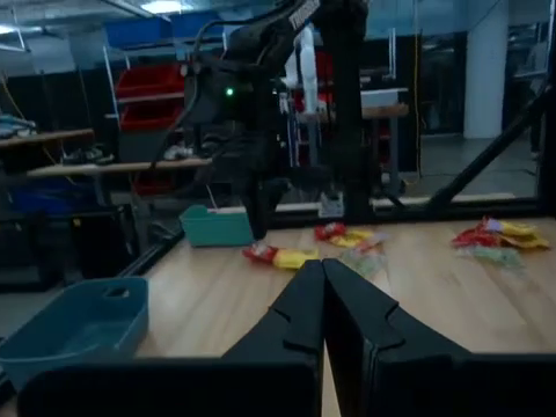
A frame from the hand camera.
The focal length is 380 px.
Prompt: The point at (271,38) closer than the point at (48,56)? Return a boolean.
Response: true

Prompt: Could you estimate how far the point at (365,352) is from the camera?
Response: Its depth is about 6.7 cm.

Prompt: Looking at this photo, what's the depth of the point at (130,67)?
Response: I'd estimate 350.2 cm.

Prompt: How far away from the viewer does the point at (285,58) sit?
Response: The camera is 47.3 cm from the point at (285,58).

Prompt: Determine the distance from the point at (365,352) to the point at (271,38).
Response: Estimated: 45.7 cm.

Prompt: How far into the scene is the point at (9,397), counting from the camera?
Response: 36.5 cm, roughly.

